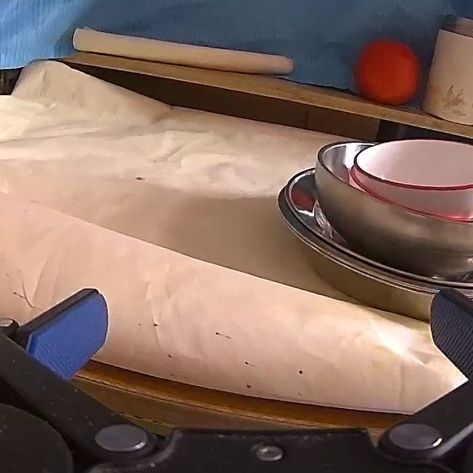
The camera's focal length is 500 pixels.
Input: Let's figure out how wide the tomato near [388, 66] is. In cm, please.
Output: 6.8
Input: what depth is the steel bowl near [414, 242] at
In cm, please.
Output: 24.1
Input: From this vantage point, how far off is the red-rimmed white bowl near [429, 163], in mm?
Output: 287
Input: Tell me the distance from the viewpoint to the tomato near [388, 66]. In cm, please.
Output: 49.6
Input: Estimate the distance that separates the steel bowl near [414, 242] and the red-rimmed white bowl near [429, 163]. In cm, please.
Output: 6.6
